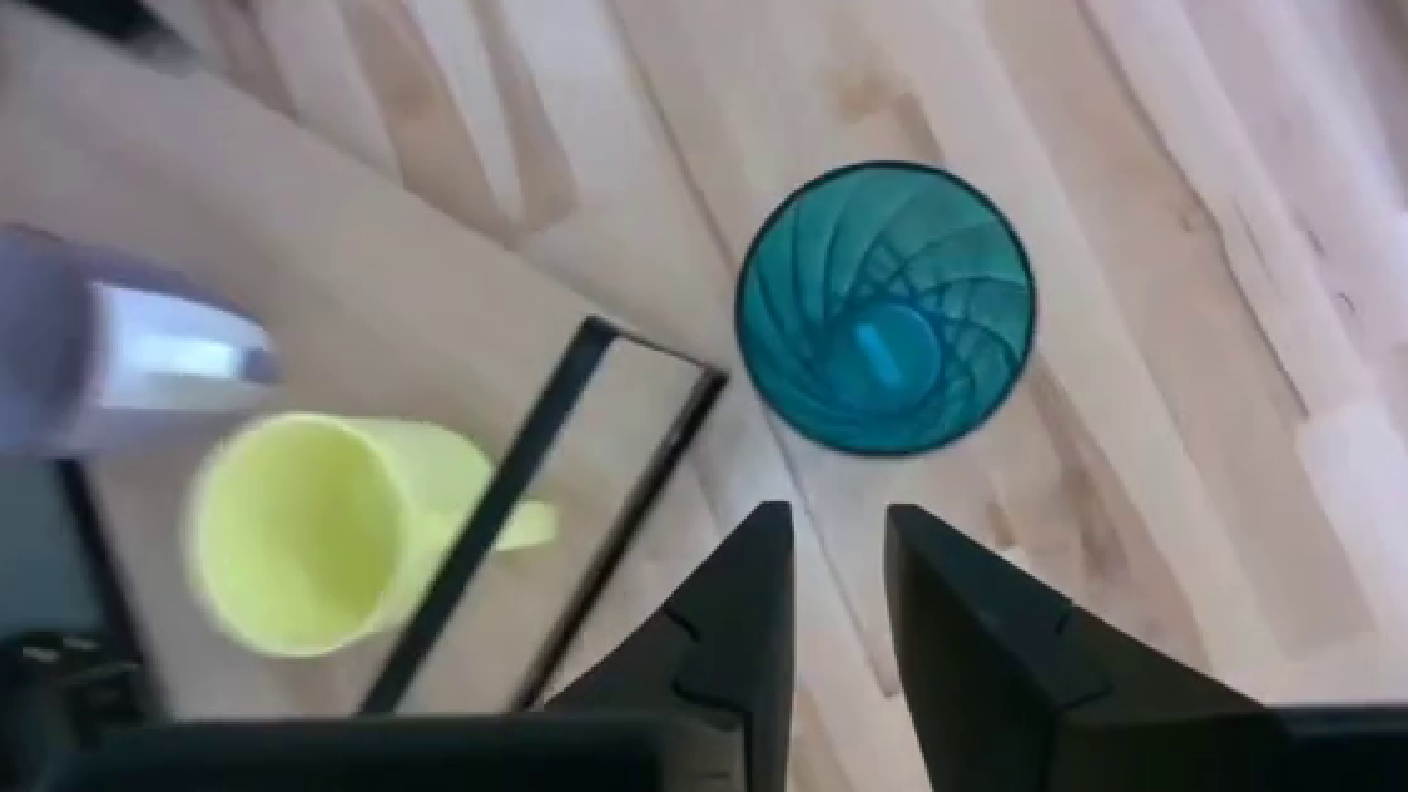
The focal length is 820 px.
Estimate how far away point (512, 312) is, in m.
0.380
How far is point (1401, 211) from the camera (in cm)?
37.2
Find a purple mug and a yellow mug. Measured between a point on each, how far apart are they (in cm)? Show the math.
Purple mug: at (124, 362), depth ≈ 29.7 cm
Yellow mug: at (336, 497), depth ≈ 35.3 cm
Offset across the image ≈ 7.4 cm
Depth offset = 35.3 − 29.7 = 5.6 cm
Straight-line distance = √(offset across the image² + depth offset²) = √(7.4² + 5.6²) = 9.3 cm
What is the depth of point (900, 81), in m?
0.407
